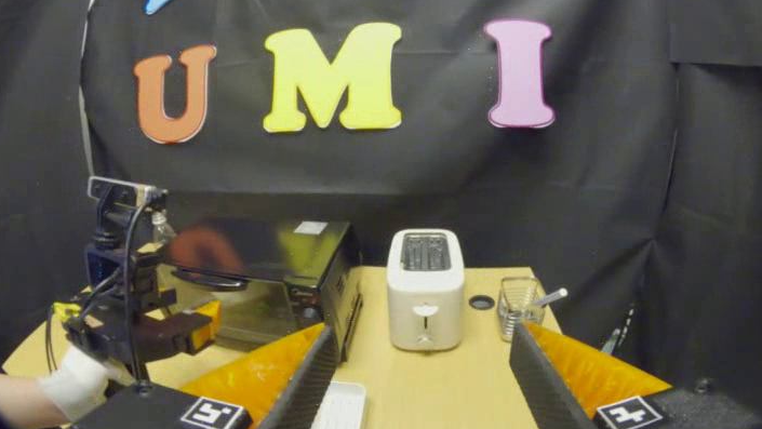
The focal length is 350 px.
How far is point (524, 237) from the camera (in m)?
0.82
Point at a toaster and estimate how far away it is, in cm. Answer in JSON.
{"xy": [424, 251], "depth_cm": 57.7}
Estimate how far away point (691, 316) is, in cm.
59.6
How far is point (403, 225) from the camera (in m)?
0.83
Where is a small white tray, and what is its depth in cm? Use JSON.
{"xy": [337, 427], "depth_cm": 35.0}
